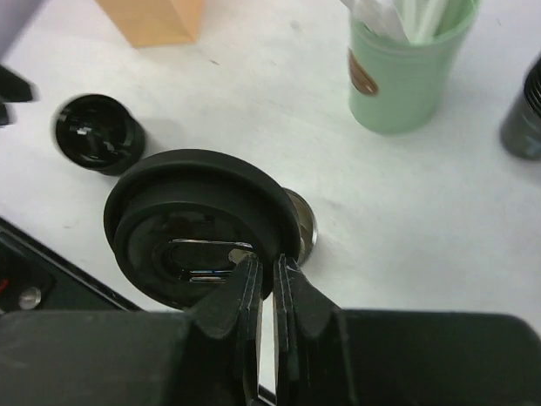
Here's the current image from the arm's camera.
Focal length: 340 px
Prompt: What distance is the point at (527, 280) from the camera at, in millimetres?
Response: about 346 millimetres

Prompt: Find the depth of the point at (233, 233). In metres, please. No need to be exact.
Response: about 0.14 metres

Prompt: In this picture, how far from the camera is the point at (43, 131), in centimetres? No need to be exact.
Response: about 53 centimetres

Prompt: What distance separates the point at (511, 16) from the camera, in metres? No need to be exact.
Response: about 0.43 metres

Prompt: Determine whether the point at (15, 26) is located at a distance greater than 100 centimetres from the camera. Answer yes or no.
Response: no

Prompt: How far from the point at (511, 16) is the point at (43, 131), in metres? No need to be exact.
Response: about 0.68 metres

